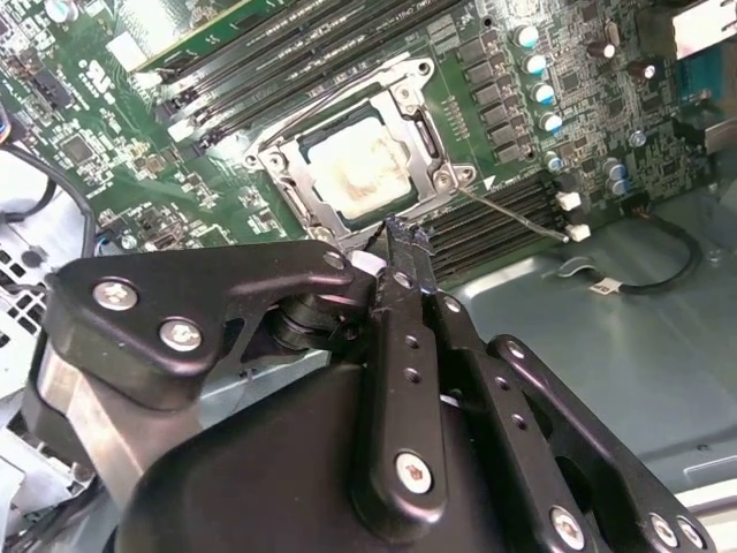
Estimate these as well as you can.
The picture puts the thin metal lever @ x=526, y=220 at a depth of 244 mm.
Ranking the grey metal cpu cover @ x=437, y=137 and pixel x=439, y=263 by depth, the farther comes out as pixel x=439, y=263.
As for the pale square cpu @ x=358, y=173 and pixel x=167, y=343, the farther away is the pale square cpu @ x=358, y=173.
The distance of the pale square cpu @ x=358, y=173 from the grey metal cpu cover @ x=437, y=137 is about 41 mm.
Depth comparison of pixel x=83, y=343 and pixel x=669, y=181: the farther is pixel x=669, y=181.
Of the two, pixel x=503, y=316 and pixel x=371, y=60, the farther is pixel x=503, y=316.
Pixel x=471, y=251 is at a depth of 256 mm.
